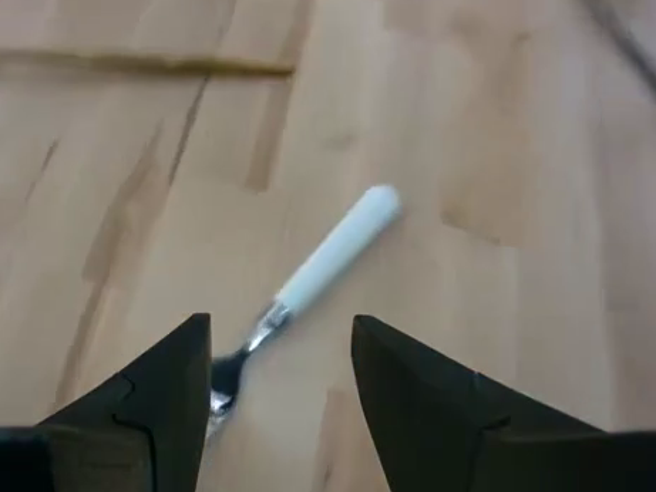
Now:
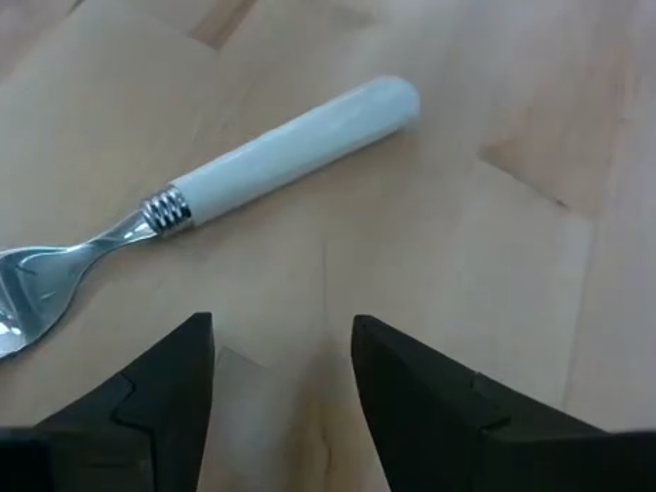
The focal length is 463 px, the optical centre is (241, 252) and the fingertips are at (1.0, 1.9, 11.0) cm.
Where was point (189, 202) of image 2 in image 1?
[288, 307]
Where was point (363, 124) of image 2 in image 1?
[370, 224]
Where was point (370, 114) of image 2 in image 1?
[373, 216]
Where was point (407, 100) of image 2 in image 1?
[391, 198]
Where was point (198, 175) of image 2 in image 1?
[287, 288]
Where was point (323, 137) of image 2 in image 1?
[350, 240]
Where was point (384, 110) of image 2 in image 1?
[380, 210]
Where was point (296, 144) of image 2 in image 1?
[336, 251]
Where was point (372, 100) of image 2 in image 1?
[371, 205]
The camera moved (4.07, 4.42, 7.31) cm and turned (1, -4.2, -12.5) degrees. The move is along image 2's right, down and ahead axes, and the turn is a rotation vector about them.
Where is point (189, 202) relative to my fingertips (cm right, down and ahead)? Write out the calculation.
Same point in image 1: (288, 307)
Lens distortion: small
Without the rotation = (288, 307) rotated by (-1, 4.2, 12.5) degrees = (308, 328)
Disparity in y = 328 - 202 = 126 px
Pixels from centre = 328 - 252 = 76 px
Depth = (focal length × move down - pixels from centre × move ahead) / disparity = (463 × 4.42 - 76 × 7.31) / 126 = (2046.46 - 555.56) / 126 = 1490.9 / 126 = 11.8 cm
Right of the camera = (x - centre x) × depth / focal length = (189 - 241) × 11.8 / 463 = -1.3 cm
Down from the camera = (y - centre y) × depth / focal length = (202 - 252) × 11.8 / 463 = -1.3 cm
Offset = (right, down, depth) - fingertips = (-1.3, -1.3, 11.8) - (1.0, 1.9, 11.0) = (-2.3, -3.2, 0.8) cm
Would the fingertips close on that exact spot? no
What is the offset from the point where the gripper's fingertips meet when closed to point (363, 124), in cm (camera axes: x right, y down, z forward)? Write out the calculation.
Same point in image 1: (370, 224)
Lens distortion: small
Without the rotation = (370, 224) rotated by (-1, 4.2, 12.5) degrees = (409, 264)
Disparity in y = 264 - 124 = 140 px
Pixels from centre = 264 - 252 = 12 px
Depth = (focal length × move down - pixels from centre × move ahead) / disparity = (463 × 4.42 - 12 × 7.31) / 140 = (2046.46 - 87.72) / 140 = 1958.74 / 140 = 14.0 cm
Right of the camera = (x - centre x) × depth / focal length = (363 - 241) × 14.0 / 463 = 3.7 cm
Down from the camera = (y - centre y) × depth / focal length = (124 - 252) × 14.0 / 463 = -3.9 cm
Offset = (right, down, depth) - fingertips = (3.7, -3.9, 14.0) - (1.0, 1.9, 11.0) = (2.7, -5.8, 3.0) cm
Would the fingertips close on that exact spot? no
